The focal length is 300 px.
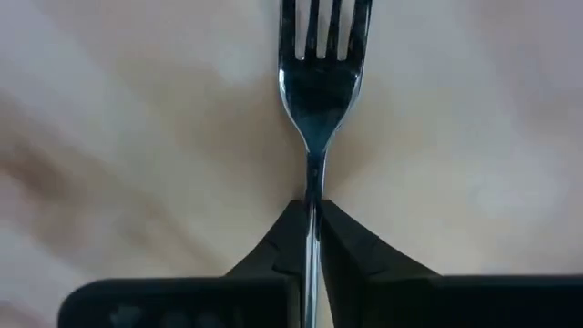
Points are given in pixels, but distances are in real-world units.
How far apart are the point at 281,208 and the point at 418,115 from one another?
60mm

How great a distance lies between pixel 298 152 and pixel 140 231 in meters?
0.076

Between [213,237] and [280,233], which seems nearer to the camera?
[280,233]

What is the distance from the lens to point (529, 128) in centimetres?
10.0

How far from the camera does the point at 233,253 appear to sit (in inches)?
5.06

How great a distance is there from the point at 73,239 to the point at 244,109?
0.321 feet

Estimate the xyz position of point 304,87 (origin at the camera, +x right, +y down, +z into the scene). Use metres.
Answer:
(0.005, -0.024, 0.092)

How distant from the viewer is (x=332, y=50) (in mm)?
89

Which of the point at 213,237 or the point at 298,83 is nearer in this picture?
the point at 298,83

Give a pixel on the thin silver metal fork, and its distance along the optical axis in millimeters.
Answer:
(318,67), 91 millimeters

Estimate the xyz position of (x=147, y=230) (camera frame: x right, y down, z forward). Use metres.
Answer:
(-0.060, 0.028, 0.125)

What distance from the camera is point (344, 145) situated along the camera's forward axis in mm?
105

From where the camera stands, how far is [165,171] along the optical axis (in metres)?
0.112

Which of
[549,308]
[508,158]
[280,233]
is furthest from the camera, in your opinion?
[508,158]

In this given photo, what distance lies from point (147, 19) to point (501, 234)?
0.496 ft

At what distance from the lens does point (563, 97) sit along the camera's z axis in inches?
3.75

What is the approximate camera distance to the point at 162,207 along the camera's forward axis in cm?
11.9

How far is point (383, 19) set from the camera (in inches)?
3.42
